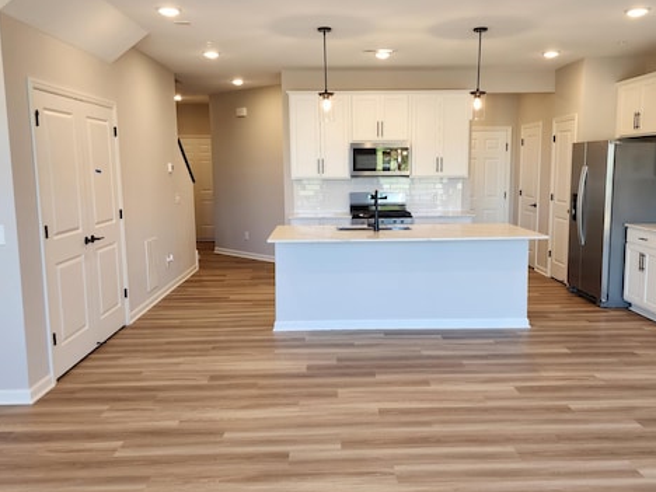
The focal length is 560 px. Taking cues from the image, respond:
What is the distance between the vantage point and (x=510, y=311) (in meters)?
5.15

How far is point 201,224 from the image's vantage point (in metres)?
11.9

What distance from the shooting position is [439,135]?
6914mm

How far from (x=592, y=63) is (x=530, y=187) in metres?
2.07

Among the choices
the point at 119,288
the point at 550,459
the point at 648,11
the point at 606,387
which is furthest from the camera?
the point at 119,288

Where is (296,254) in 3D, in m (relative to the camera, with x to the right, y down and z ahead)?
(-0.28, 0.08, 5.15)

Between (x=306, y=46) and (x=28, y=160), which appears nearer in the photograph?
(x=28, y=160)

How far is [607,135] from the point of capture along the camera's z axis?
21.2ft

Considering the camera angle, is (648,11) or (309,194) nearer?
(648,11)

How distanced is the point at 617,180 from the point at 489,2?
8.21ft

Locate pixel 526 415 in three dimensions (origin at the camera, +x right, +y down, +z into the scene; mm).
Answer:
(1192, 1019, 3313)

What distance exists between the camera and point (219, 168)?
9577mm

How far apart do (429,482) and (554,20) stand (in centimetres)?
392

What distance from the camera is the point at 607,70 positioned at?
6360mm

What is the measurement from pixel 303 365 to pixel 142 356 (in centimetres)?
135

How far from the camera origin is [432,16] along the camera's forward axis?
4.57 meters

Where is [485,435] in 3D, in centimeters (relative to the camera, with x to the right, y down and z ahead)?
(88, 106, 308)

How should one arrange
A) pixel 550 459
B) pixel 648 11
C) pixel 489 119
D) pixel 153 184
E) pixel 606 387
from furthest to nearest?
1. pixel 489 119
2. pixel 153 184
3. pixel 648 11
4. pixel 606 387
5. pixel 550 459

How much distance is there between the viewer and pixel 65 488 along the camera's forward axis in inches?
106

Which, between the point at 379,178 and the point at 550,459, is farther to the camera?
the point at 379,178

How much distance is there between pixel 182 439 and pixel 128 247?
2.85 metres

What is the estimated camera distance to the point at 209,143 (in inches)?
458

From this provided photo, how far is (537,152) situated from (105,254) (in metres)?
5.76
